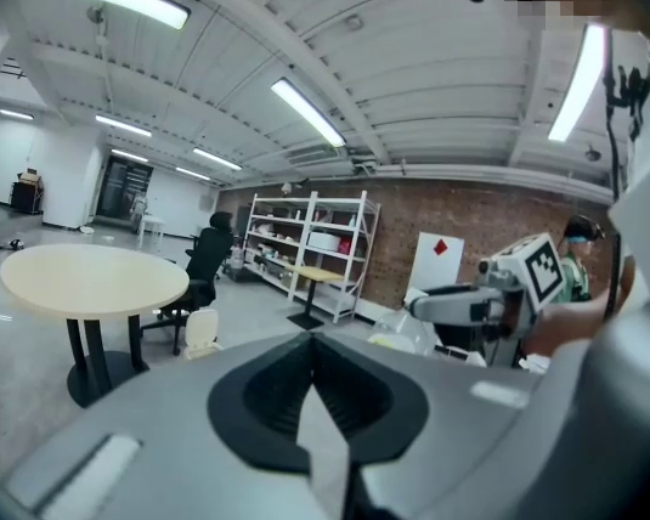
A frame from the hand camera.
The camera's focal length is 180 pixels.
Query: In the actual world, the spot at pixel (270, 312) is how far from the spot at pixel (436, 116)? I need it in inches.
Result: 125.5 inches
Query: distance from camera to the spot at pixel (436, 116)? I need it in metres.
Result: I'd estimate 1.596 metres.
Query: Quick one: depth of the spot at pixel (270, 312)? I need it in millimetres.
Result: 2334 millimetres, roughly.
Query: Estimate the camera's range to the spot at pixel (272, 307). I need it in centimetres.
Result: The spot at pixel (272, 307) sits about 251.8 centimetres away.
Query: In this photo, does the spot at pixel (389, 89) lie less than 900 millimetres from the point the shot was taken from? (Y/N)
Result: N
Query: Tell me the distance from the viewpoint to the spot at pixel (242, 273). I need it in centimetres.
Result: It's 335.4 centimetres away.
